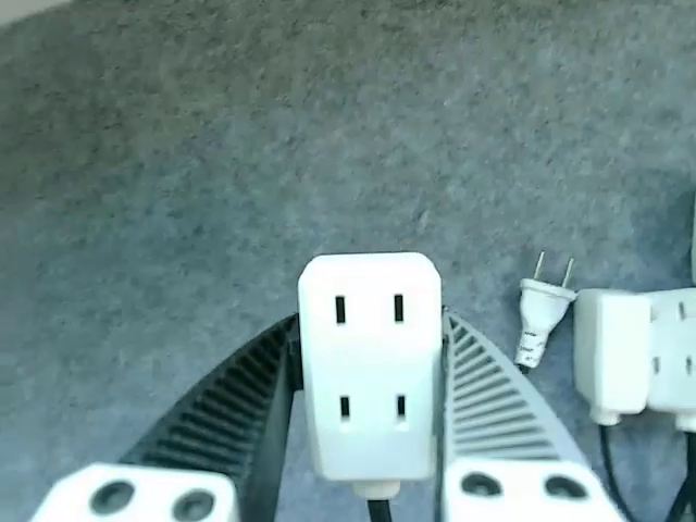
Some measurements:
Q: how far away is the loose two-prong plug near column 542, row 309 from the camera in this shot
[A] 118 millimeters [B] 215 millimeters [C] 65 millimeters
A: B
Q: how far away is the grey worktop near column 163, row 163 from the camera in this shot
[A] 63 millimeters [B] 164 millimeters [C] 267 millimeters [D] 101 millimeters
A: C
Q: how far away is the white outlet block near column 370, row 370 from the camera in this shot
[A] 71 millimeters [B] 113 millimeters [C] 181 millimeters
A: B
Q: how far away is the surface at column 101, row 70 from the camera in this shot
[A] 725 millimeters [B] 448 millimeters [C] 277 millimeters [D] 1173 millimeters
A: C
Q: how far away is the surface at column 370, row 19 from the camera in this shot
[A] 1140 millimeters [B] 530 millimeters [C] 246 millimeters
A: C
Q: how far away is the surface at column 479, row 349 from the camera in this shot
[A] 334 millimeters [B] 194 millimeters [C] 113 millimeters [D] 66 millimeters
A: C
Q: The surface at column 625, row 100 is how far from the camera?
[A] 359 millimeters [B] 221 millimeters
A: B
